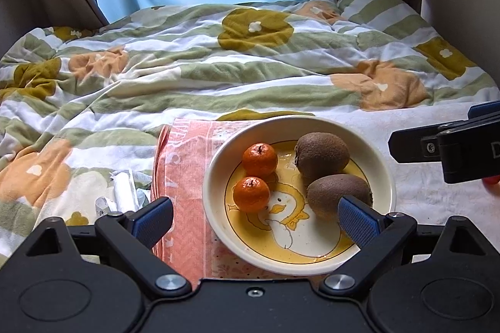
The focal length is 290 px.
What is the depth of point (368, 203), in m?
0.26
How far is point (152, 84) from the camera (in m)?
0.79
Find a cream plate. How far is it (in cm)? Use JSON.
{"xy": [284, 238], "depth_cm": 26.9}
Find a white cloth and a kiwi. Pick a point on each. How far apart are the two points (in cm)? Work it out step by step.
White cloth: at (480, 205), depth ≈ 27.0 cm
Kiwi: at (324, 193), depth ≈ 26.5 cm
Offset in the image plane ≈ 22.0 cm
Depth offset = 27.0 − 26.5 = 0.5 cm
Straight-line distance = √(offset in the image plane² + depth offset²) = √(22.0² + 0.5²) = 22.0 cm
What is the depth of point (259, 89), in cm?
74.9
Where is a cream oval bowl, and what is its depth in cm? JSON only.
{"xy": [279, 129], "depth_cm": 35.6}
